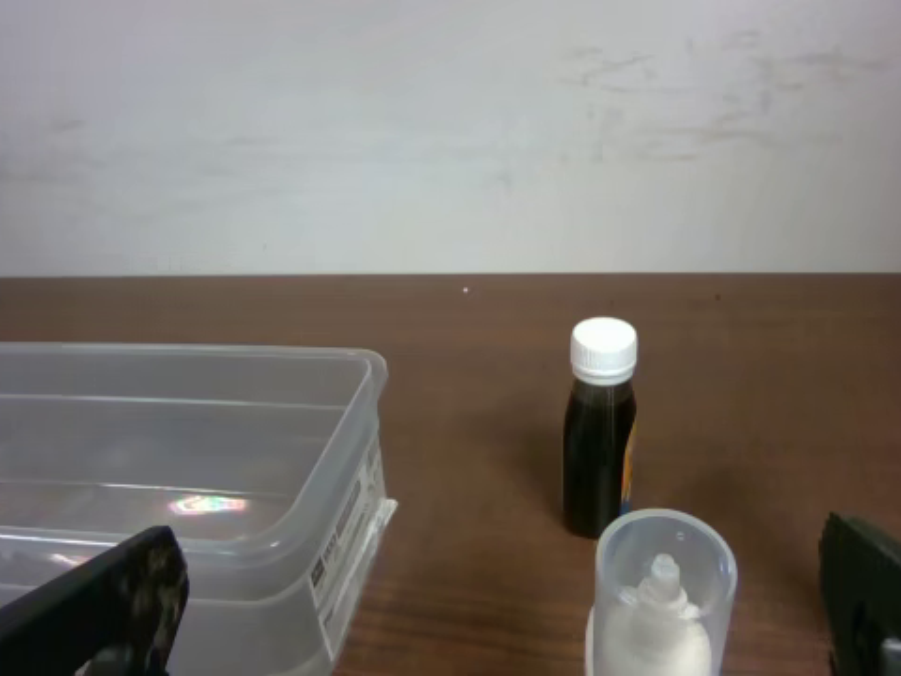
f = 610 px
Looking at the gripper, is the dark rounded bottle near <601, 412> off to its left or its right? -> Right
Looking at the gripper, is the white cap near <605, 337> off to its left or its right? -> Right
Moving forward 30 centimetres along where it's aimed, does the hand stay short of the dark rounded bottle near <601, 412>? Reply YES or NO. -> NO
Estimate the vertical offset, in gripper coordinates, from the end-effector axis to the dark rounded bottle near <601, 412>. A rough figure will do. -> Down: 0.08 metres
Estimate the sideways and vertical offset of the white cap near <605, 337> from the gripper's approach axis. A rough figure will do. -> Right: 0.06 metres; down: 0.05 metres
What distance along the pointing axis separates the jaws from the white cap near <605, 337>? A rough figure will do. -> 0.18 metres
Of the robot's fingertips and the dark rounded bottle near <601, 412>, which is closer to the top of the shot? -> The dark rounded bottle near <601, 412>
